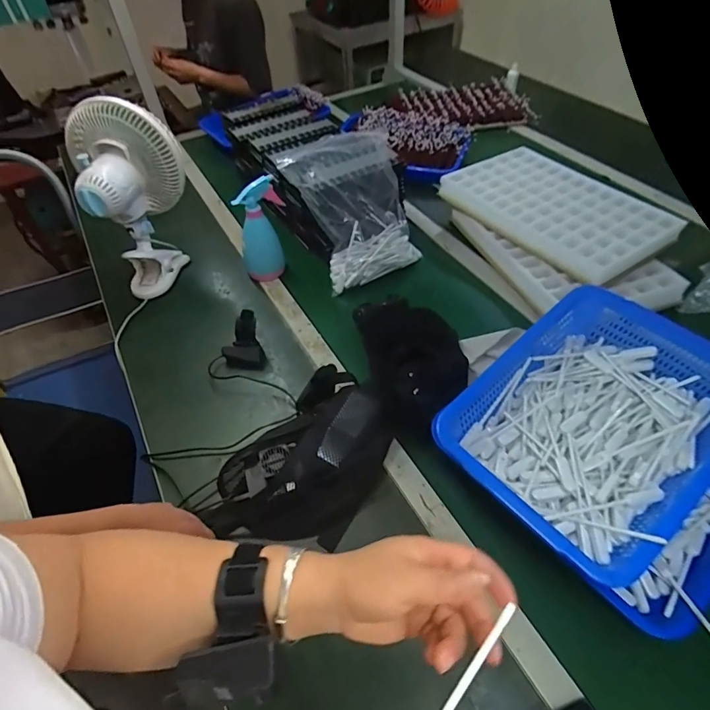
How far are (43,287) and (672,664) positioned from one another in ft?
5.828

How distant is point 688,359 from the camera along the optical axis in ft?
1.993

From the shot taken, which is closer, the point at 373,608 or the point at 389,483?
the point at 373,608

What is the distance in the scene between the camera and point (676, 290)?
816 mm

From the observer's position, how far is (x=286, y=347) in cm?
81.6

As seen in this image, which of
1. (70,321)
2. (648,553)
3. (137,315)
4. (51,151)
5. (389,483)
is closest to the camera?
(648,553)

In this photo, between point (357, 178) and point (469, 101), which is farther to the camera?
point (469, 101)

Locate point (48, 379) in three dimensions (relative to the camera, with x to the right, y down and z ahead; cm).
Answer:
(-107.2, 8.7, 154.8)

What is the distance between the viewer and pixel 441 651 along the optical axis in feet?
0.943

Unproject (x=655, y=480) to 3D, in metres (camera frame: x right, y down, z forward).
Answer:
(0.357, 0.149, 0.526)

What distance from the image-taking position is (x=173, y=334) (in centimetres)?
89.1

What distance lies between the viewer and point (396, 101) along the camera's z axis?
4.351ft

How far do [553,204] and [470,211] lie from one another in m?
0.165

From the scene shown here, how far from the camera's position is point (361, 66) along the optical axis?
210.0cm

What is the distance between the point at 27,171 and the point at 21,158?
0.196 meters

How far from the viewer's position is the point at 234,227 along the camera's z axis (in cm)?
116.4

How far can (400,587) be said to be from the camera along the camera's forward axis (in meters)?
0.288

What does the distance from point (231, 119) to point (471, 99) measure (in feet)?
2.406

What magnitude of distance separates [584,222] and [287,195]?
60.5 centimetres

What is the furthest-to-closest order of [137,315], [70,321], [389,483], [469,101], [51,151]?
[70,321] → [51,151] → [469,101] → [137,315] → [389,483]

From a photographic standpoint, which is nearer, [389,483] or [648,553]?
[648,553]

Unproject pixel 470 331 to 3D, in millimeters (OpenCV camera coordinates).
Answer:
(205, -42, 790)

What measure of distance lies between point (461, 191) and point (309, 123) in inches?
15.35
